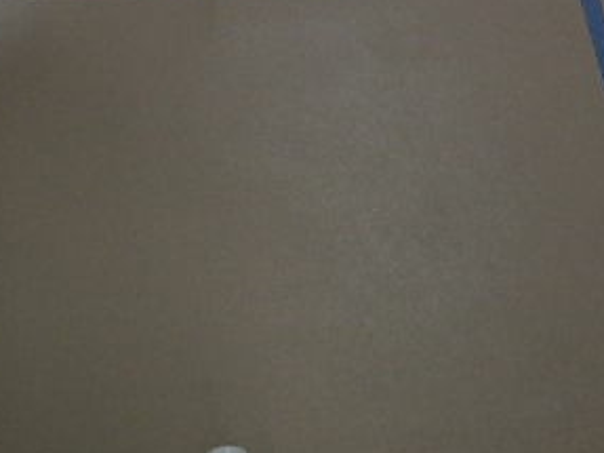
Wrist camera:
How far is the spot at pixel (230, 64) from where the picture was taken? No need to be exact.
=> 48 cm, roughly.
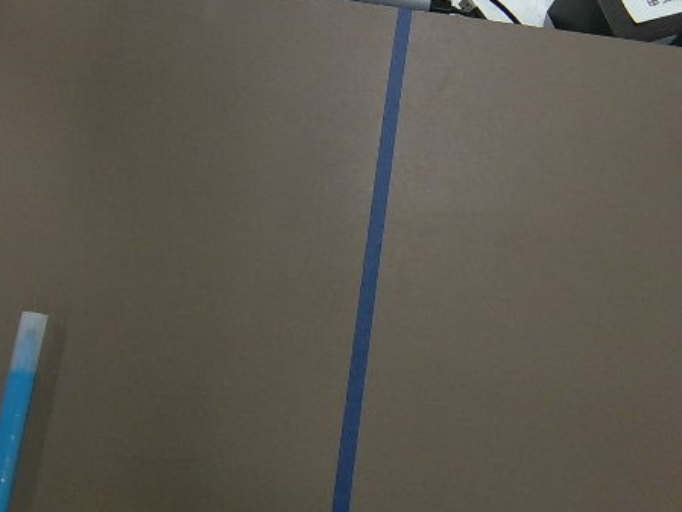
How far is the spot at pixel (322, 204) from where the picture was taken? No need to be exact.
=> 45 cm, roughly.
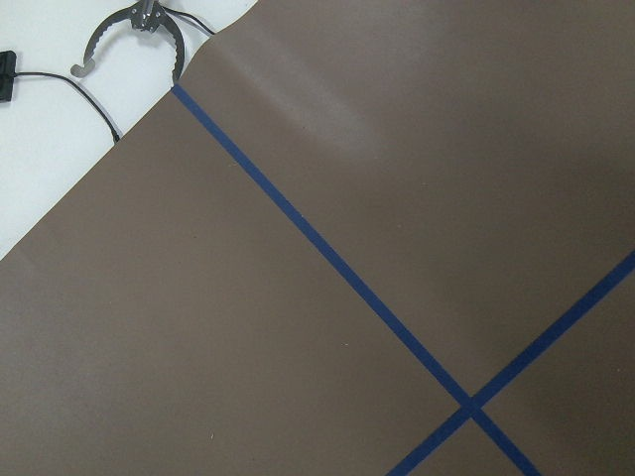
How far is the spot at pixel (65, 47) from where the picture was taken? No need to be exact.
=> 64 cm, roughly.
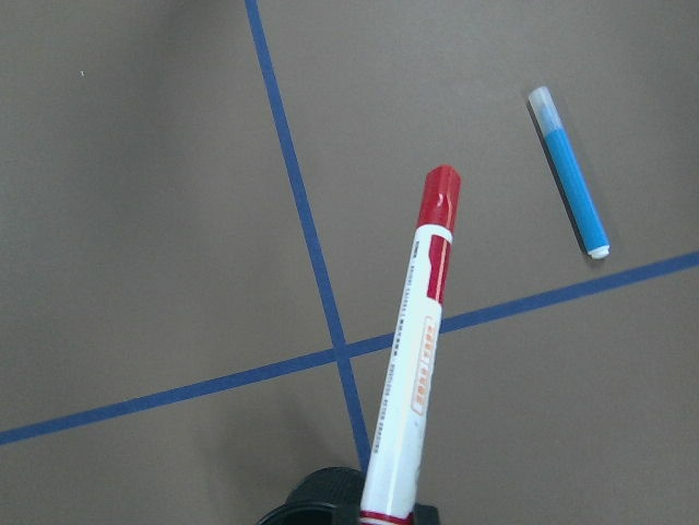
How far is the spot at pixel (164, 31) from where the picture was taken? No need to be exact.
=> 44 cm, roughly.
